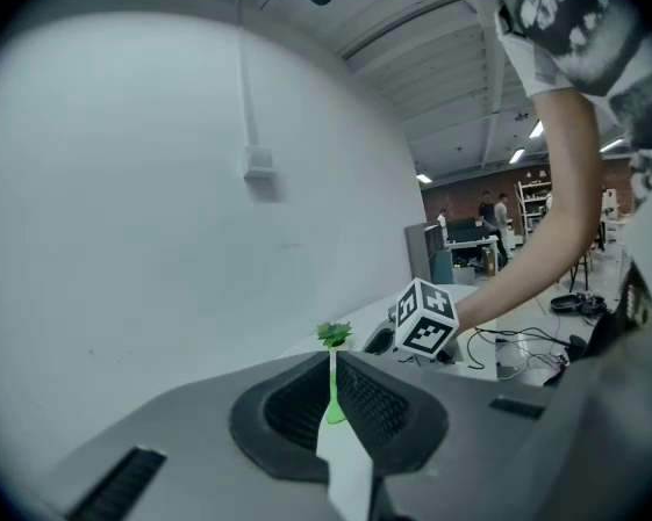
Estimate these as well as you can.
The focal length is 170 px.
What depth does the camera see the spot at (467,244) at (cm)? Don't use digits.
Two hundred eighty-one centimetres.
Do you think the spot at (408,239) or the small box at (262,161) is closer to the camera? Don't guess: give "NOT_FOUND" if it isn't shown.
The small box at (262,161).
